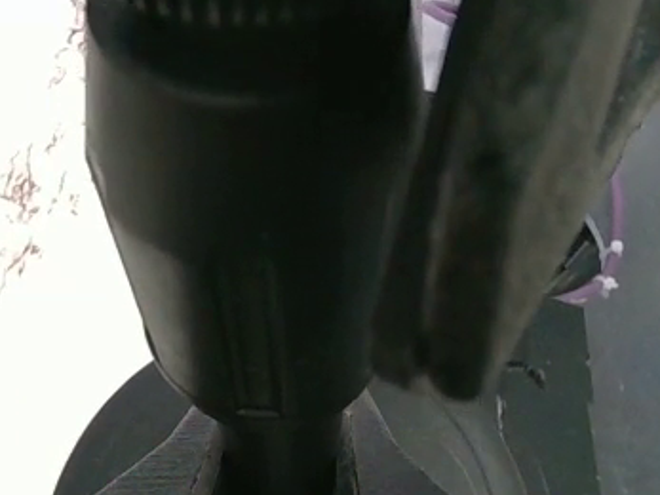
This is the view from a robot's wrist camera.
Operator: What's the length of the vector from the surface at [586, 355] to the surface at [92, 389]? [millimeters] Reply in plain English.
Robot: Measured point to point, the surface at [586, 355] and the surface at [92, 389] are 286mm apart.
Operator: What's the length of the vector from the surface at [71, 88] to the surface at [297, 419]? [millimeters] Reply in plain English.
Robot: Measured point to point, the surface at [71, 88] and the surface at [297, 419] are 390mm apart.
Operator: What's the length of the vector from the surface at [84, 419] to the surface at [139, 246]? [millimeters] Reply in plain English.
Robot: Measured point to point, the surface at [84, 419] and the surface at [139, 246] are 288mm apart.
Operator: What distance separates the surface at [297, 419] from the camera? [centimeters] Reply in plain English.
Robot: The distance from the camera to the surface at [297, 419] is 8.5cm.
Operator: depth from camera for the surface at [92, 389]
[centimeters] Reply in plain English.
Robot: Along the camera's viewing axis, the surface at [92, 389] is 33.6cm out.
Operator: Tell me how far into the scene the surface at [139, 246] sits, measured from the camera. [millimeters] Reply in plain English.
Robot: The camera is separated from the surface at [139, 246] by 67mm.
